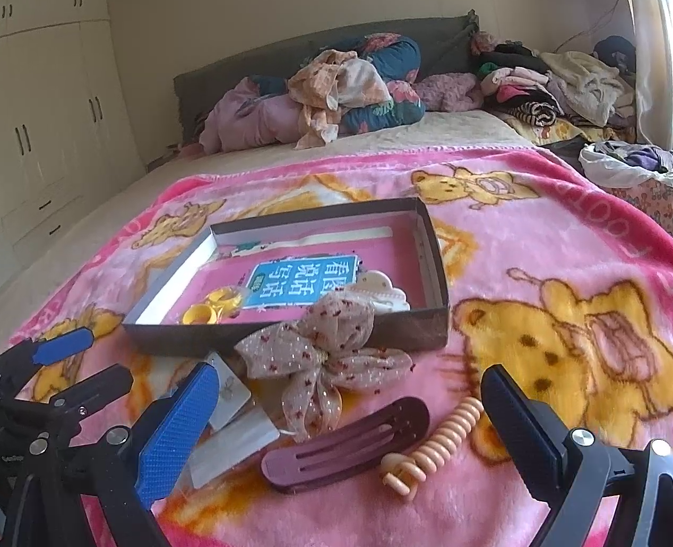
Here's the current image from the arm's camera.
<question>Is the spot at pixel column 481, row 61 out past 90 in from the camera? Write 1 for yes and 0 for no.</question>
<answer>0</answer>
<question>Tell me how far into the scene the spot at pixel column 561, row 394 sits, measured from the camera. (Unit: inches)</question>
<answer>The camera is 6.5 in from the spot at pixel column 561, row 394.</answer>
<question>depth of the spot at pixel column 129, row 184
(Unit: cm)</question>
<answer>That's 245.7 cm.</answer>
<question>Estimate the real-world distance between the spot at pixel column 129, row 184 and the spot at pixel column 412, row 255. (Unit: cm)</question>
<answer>Around 299.0 cm.</answer>
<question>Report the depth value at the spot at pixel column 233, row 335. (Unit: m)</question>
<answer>Depth: 0.248 m.</answer>
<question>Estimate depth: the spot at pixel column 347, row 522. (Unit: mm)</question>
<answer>That's 145 mm.</answer>
